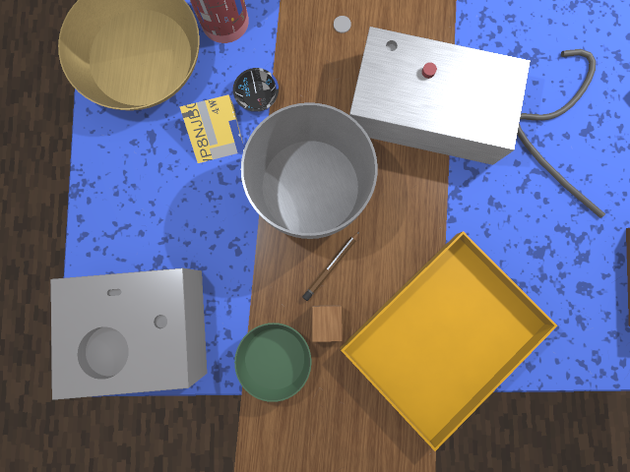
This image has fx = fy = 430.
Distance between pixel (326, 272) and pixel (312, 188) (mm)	94
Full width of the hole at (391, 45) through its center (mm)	12
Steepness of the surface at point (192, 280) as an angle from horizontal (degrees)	90
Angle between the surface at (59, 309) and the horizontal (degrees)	0
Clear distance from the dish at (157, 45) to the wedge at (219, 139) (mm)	13
